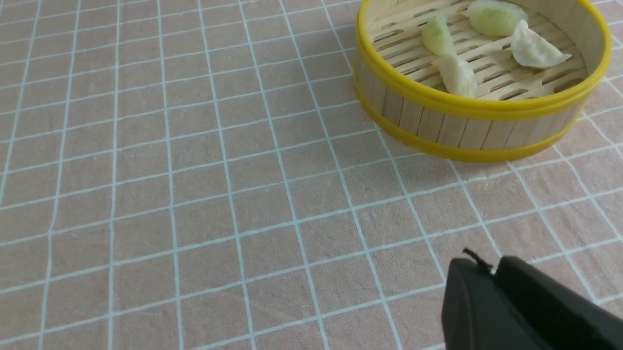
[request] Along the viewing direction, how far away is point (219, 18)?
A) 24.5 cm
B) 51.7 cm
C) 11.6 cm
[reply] B
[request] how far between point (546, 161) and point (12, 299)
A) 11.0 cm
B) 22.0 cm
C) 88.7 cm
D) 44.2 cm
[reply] D
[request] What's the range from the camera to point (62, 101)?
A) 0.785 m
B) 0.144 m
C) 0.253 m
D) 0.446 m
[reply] D
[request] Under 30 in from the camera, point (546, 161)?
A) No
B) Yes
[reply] B
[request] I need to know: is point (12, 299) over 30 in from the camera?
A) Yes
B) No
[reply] B
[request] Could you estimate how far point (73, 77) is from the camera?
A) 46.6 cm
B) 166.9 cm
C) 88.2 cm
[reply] A
